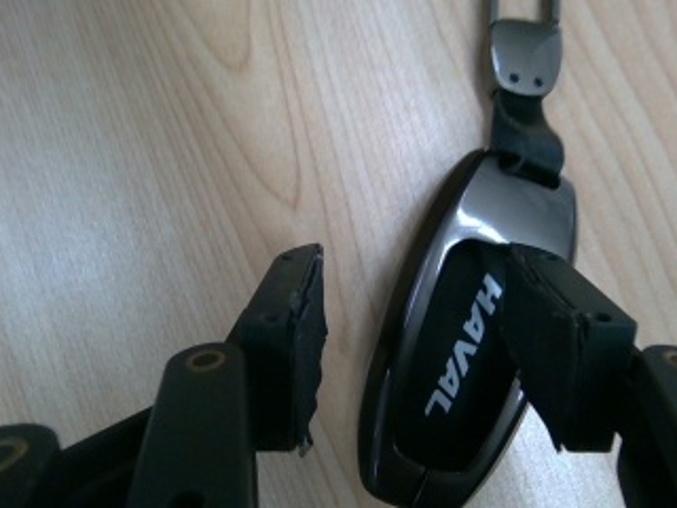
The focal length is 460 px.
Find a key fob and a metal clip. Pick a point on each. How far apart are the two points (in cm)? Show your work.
Key fob: pixel (443, 405), depth ≈ 11.3 cm
Metal clip: pixel (523, 41), depth ≈ 12.1 cm
Difference in the image plane ≈ 9.6 cm
Depth difference = 12.1 − 11.3 = 0.8 cm
Distance = √(difference in the image plane² + depth difference²) = √(9.6² + 0.8²) = 9.6 cm
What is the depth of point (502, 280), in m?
0.114
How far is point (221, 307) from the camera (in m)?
0.119
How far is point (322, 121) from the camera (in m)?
0.124
